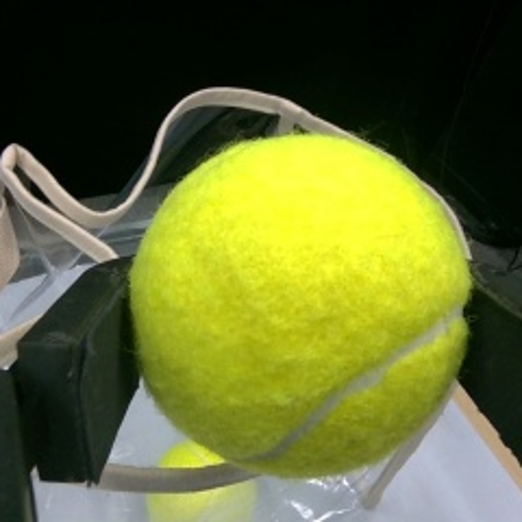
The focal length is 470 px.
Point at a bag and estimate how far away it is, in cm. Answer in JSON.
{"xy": [48, 235], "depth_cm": 24.4}
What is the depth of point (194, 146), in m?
0.301
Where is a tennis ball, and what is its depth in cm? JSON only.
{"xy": [301, 277], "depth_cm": 7.0}
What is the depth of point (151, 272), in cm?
8.2
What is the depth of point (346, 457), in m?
0.079
